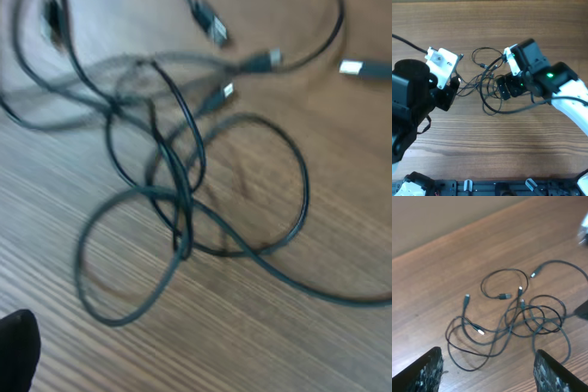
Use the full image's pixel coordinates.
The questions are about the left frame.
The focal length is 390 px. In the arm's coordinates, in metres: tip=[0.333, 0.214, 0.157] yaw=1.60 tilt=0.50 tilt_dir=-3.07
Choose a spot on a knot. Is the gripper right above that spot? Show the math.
Knot: at (175, 196)
Going straight down, the gripper lands at: (235, 260)
Offset right in the picture ~ -0.041 m
Offset up in the picture ~ 0.042 m
Picture right, in the arm's axes = (cos(yaw), sin(yaw)) = (cos(1.60), sin(1.60)) = (-0.029, 1.000)
Picture up, in the arm's axes = (-sin(yaw), cos(yaw)) = (-1.000, -0.029)
Move = offset right * picture right + offset up * picture up = -0.041 * (-0.029, 1.000) + 0.042 * (-1.000, -0.029) = (-0.041, -0.042) m
New position = tip + move = (0.333, 0.214) + (-0.041, -0.042) = (0.292, 0.172) m
Distance to move = sqrt((-0.041)**2 + (-0.042)**2) = 0.059 m
Lined up (within 0.02 m)? 0.059 >= 0.02, so no
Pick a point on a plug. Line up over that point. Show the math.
Plug: at (351, 67)
Going straight down, the gripper lands at: (235, 260)
Offset right in the picture ~ 0.078 m
Offset up in the picture ~ 0.129 m
Picture right, in the arm's axes = (cos(yaw), sin(yaw)) = (cos(1.60), sin(1.60)) = (-0.029, 1.000)
Picture up, in the arm's axes = (-sin(yaw), cos(yaw)) = (-1.000, -0.029)
Move = offset right * picture right + offset up * picture up = 0.078 * (-0.029, 1.000) + 0.129 * (-1.000, -0.029) = (-0.131, 0.074) m
New position = tip + move = (0.333, 0.214) + (-0.131, 0.074) = (0.202, 0.288) m
Distance to move = sqrt((-0.131)**2 + 0.074**2) = 0.150 m
Lined up before moving (within 0.02 m)? 0.150 >= 0.02, so no
